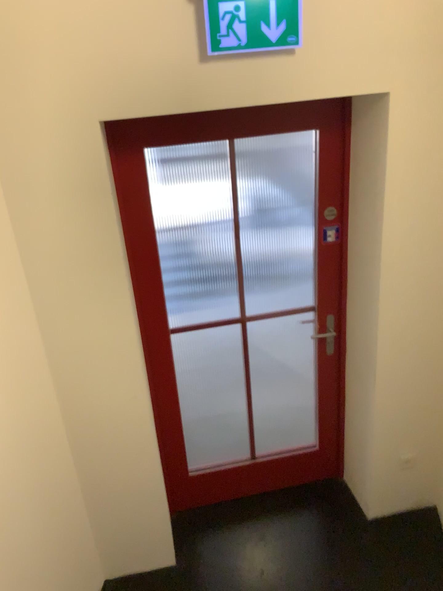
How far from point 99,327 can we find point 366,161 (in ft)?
4.09

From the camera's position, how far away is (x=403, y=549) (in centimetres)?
247

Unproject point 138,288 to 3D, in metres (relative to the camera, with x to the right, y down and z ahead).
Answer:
(-0.38, -0.02, 2.23)

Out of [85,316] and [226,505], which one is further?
[226,505]

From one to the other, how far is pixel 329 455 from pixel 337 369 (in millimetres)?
590

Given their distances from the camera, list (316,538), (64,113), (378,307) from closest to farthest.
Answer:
(64,113), (378,307), (316,538)

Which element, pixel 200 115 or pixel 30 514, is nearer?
pixel 30 514

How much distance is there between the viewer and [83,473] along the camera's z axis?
217 cm

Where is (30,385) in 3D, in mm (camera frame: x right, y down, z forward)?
(-702, 335, 1818)

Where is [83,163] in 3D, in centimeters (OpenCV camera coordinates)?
(-47, -44, 168)

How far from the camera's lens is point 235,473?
9.16 feet

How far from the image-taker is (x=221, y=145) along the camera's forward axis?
2.08 meters

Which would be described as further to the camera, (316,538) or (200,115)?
(316,538)

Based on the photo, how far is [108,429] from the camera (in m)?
2.11

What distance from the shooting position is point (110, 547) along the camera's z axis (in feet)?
7.75

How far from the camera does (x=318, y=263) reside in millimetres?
2373

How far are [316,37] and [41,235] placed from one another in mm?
1151

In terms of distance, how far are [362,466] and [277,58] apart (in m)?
1.96

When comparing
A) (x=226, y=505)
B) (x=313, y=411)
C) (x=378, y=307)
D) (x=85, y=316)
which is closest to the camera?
(x=85, y=316)

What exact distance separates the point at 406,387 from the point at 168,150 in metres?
1.53

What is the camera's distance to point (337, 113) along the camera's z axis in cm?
210

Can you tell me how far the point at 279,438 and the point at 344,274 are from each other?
1460mm

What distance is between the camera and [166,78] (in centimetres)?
163
